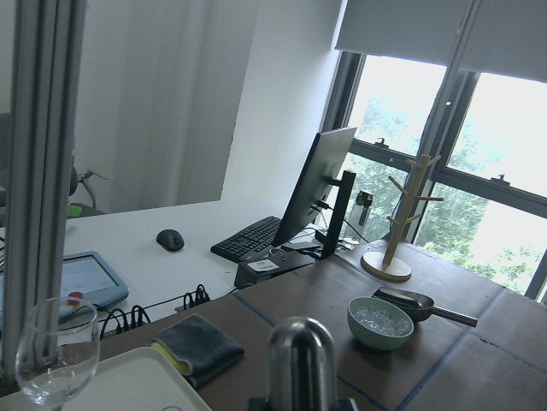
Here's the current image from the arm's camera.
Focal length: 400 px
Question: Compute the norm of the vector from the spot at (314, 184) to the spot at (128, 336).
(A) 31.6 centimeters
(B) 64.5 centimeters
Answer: B

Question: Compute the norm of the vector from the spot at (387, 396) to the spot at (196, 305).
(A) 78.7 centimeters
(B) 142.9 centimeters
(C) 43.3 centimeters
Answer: C

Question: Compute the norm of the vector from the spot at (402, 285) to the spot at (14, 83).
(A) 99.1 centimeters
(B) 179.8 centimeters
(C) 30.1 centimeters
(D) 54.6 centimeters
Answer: A

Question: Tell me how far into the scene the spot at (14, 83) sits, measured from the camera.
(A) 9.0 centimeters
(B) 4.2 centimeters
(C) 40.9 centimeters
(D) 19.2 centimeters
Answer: C

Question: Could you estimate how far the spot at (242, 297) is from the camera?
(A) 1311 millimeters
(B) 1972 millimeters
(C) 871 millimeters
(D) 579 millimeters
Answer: C

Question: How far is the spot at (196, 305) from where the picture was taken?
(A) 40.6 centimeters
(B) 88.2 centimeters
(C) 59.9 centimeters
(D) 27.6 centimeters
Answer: B

